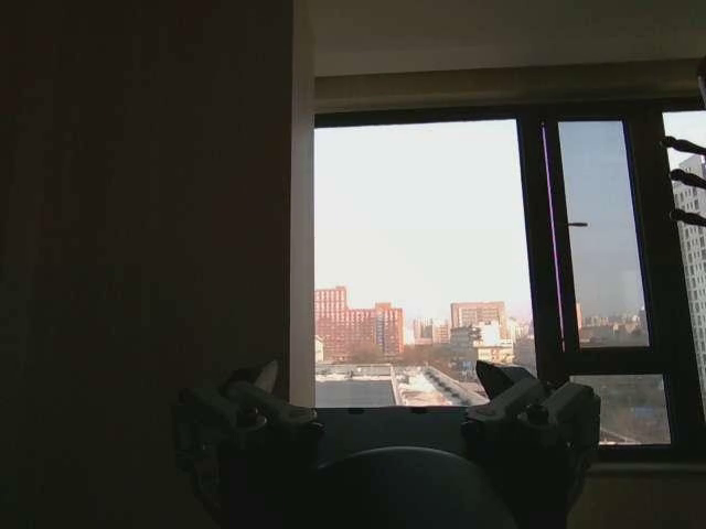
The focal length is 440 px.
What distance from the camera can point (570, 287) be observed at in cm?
222.6

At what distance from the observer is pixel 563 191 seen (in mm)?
2316

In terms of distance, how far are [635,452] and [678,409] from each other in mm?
299

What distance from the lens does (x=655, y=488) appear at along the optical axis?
80.63 inches

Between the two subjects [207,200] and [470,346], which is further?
[470,346]

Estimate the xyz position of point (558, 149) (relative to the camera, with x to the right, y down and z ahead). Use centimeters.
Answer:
(111.6, -66.1, 235.7)

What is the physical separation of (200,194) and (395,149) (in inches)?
63.81

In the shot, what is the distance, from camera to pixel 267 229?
3.326 feet

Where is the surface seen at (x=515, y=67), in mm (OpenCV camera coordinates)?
(901, -1131, 2407)

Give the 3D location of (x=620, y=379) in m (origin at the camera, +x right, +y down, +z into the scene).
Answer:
(1.341, 0.552, 2.170)

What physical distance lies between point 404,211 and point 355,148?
45.8cm

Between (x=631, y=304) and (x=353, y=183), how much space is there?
1.585 m

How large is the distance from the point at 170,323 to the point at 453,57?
6.806ft

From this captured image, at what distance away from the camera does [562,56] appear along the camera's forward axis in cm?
231.5

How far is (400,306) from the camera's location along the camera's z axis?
227.5 centimetres

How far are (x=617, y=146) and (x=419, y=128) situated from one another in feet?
3.541

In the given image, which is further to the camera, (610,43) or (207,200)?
(610,43)

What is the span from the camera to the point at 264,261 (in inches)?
39.39

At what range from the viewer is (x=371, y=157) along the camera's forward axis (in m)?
2.437

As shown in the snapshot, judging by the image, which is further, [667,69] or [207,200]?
[667,69]

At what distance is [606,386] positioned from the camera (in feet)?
7.088
